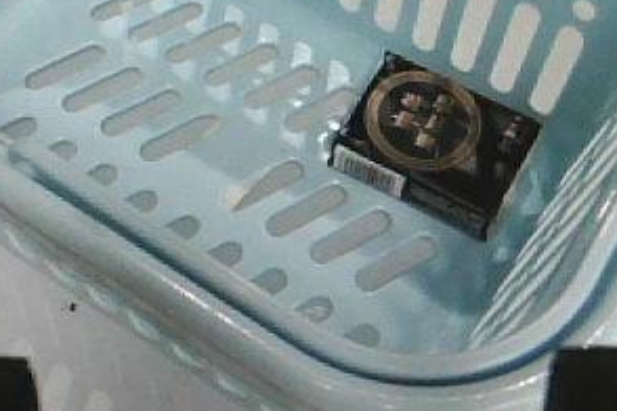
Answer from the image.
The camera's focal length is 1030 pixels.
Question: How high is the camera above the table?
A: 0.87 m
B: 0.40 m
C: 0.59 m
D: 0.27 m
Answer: B: 0.40 m

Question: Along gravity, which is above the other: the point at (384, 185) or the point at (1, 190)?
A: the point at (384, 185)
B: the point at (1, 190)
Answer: B: the point at (1, 190)

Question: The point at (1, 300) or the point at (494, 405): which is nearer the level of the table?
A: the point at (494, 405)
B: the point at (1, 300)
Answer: B: the point at (1, 300)

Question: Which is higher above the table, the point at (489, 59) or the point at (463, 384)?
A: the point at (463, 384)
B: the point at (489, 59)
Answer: A: the point at (463, 384)

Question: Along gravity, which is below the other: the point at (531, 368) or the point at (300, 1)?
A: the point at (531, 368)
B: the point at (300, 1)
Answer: B: the point at (300, 1)

